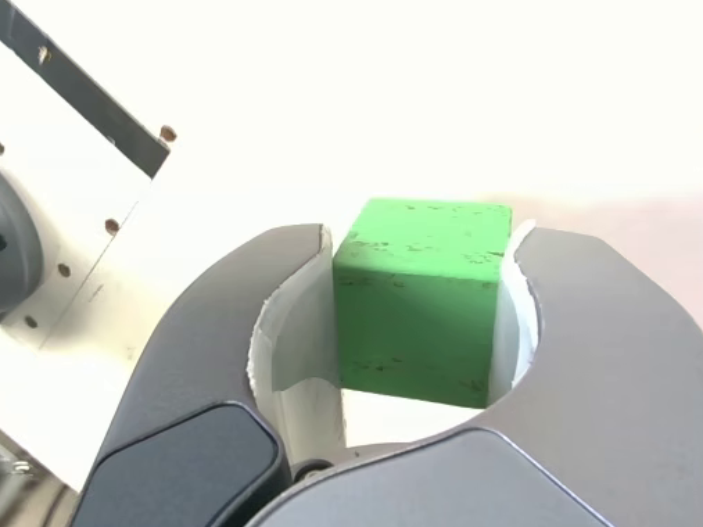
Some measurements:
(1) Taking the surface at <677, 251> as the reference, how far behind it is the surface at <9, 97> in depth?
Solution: around 57 millimeters
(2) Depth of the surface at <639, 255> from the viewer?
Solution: around 197 millimeters
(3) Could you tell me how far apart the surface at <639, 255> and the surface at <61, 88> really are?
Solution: around 248 millimeters
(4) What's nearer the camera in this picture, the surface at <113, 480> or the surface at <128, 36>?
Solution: the surface at <113, 480>
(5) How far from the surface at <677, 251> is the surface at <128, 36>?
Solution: around 224 millimeters
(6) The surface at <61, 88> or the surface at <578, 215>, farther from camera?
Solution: the surface at <61, 88>
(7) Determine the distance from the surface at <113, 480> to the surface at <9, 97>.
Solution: around 250 millimeters
